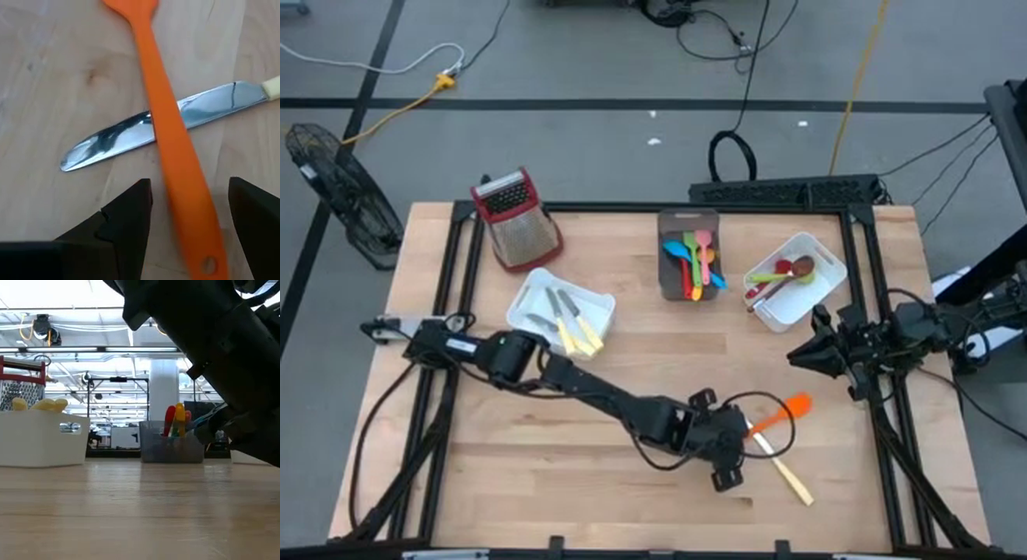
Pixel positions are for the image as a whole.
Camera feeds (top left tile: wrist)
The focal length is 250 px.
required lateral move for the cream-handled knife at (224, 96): right
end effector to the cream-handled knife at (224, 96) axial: 0.8in
